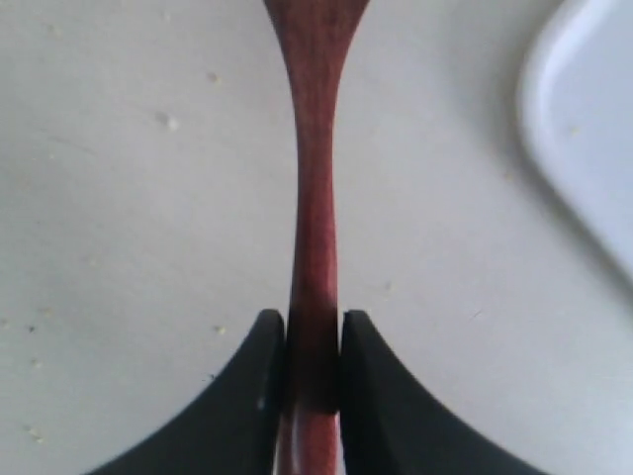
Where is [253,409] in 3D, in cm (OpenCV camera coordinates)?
(-0.9, 3.0, 7.6)

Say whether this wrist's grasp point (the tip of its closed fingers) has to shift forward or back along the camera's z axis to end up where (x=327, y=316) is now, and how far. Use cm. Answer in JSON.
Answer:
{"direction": "back", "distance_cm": 2.0}

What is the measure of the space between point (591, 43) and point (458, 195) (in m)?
0.072

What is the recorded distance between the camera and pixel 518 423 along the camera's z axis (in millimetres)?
186

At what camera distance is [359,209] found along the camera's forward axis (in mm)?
158

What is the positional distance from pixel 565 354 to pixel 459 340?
47mm

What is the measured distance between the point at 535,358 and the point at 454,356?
0.035 metres

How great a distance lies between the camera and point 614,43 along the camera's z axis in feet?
0.579

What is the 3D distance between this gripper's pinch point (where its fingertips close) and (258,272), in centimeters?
3.9

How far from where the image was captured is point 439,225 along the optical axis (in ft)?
0.548

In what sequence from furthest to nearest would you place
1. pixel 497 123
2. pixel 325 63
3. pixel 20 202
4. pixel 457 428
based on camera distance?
pixel 497 123, pixel 20 202, pixel 325 63, pixel 457 428

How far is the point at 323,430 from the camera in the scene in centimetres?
9.8

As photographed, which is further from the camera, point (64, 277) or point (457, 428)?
point (64, 277)

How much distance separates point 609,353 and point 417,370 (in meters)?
0.084

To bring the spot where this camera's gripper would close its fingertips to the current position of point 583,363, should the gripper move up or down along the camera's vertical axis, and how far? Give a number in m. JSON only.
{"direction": "down", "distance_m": 0.025}

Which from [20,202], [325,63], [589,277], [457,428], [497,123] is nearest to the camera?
[457,428]

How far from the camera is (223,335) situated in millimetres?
151

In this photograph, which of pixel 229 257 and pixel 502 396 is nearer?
pixel 229 257

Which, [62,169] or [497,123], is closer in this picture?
[62,169]

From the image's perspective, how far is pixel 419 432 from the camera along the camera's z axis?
0.229 feet

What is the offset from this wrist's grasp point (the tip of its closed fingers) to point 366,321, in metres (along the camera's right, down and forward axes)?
(0.012, -0.008, -0.008)

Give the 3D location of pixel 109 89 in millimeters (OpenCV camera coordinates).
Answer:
(-56, -35, 134)

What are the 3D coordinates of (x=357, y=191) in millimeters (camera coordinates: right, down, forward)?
(14, -8, 157)

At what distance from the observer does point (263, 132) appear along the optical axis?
0.146 m

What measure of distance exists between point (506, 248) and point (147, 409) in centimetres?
13.1

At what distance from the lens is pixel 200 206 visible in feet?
0.474
